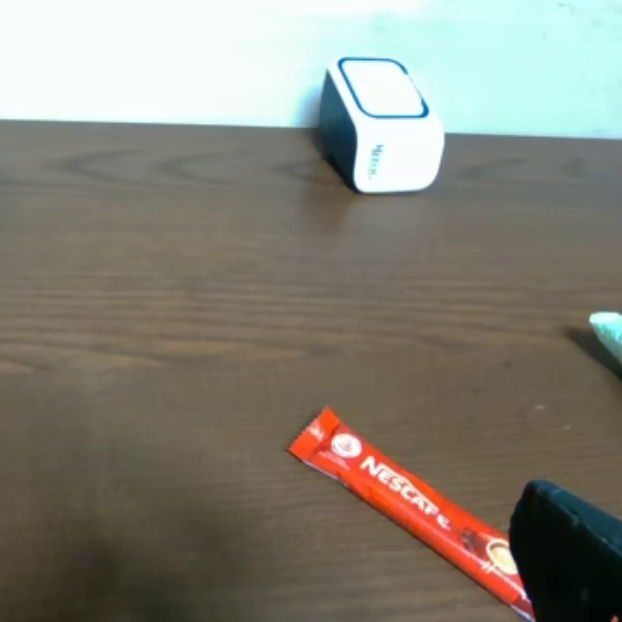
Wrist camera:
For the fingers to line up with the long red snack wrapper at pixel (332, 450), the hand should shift 5 centimeters to the right.
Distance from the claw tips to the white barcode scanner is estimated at 45 centimeters.
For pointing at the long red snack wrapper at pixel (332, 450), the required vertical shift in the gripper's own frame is down.
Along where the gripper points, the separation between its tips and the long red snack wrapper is 15 centimeters.
